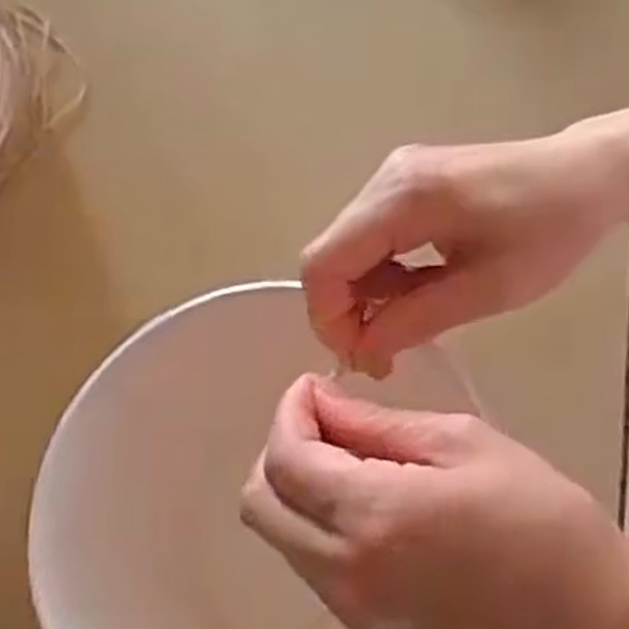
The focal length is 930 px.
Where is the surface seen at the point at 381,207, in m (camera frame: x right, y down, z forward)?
(0.022, -0.036, 0.306)

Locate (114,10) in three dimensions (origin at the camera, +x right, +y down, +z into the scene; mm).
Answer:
(-114, -178, 553)

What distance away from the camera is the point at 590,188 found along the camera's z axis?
31.2 cm

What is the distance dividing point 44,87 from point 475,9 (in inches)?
9.98

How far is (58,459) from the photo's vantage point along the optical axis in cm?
34.3

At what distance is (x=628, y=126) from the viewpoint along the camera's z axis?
332 mm

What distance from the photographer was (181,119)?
559mm

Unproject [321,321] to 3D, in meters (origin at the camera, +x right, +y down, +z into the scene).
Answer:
(0.003, 0.002, 0.317)

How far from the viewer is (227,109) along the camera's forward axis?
561mm

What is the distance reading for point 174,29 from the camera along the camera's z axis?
1.823ft

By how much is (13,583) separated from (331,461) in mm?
410

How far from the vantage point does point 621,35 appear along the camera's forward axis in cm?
53.4

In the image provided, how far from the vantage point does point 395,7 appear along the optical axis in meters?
0.555

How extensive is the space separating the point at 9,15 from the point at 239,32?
0.420ft

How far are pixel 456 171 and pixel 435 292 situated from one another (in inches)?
1.66

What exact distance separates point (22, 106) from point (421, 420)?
339 millimetres

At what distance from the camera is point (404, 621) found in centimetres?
27.9

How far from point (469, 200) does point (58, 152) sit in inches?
12.34
